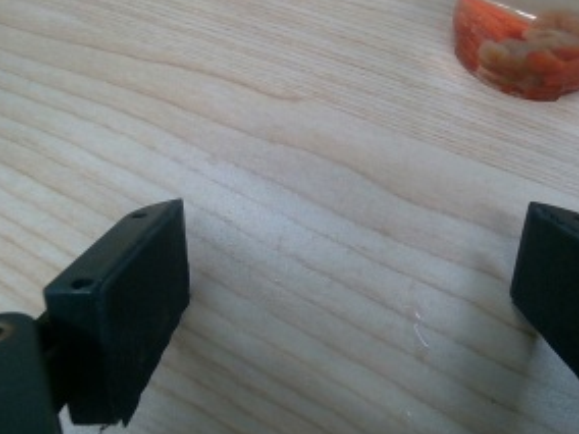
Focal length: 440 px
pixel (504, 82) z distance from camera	12.6 centimetres.
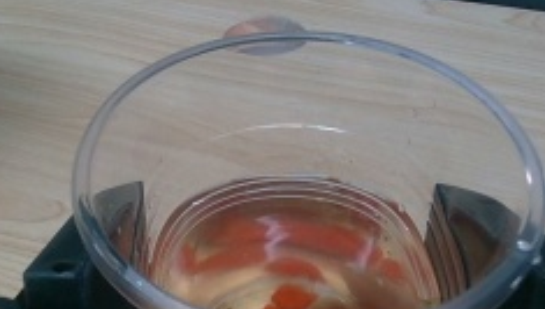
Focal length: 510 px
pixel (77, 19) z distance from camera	32.5 centimetres.
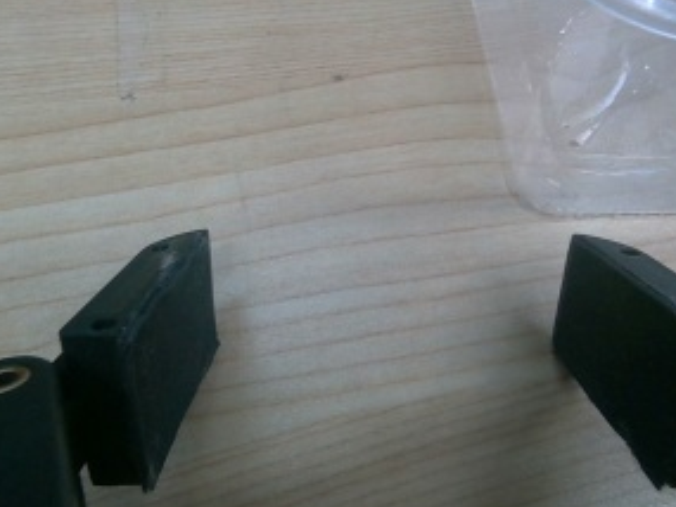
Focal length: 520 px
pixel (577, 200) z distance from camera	12.5 centimetres.
